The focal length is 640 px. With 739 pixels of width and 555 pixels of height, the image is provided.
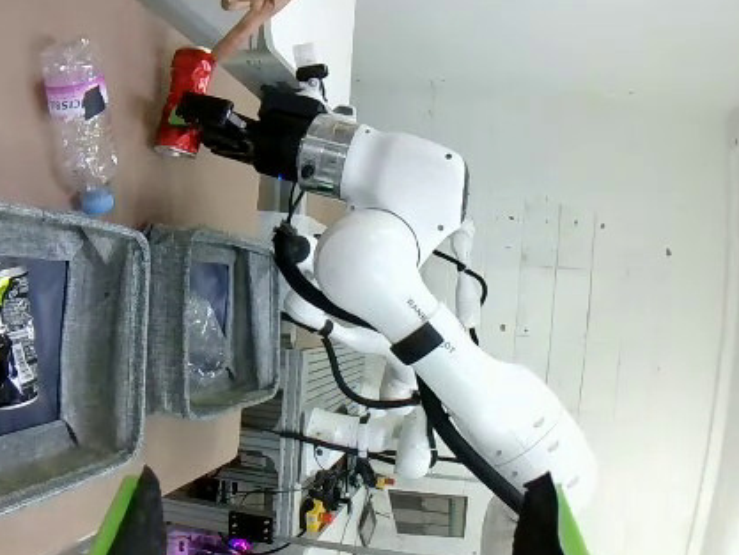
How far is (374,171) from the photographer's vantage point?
0.642m

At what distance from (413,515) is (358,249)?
275.2 centimetres

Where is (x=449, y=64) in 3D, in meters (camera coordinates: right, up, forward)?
(0.450, 1.171, 3.410)

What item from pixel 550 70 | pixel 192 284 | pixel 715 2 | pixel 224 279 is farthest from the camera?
pixel 550 70

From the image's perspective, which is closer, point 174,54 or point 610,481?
point 174,54

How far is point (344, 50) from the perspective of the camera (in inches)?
61.46

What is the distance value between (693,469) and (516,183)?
1.960 m

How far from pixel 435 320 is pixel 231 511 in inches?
64.87

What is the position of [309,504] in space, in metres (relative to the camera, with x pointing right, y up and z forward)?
(-0.192, -0.747, 2.028)

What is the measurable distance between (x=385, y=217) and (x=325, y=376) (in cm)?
151.4

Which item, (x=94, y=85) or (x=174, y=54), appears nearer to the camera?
(x=94, y=85)

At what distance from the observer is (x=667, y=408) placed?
3390 millimetres

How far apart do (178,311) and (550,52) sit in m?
2.903

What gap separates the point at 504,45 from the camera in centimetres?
308.1

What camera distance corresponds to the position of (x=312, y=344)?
1.905m

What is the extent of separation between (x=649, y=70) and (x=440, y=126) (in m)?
1.258

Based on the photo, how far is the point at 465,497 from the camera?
9.882 ft

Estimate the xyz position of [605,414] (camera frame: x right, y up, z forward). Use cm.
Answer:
(135.6, -75.2, 345.9)

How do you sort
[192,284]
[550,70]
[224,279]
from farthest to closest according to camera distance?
[550,70], [224,279], [192,284]

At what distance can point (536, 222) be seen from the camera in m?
3.589

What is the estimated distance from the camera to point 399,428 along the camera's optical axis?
2.009m

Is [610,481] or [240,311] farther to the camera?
[610,481]

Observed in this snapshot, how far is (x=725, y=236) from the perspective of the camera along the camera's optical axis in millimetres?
3374
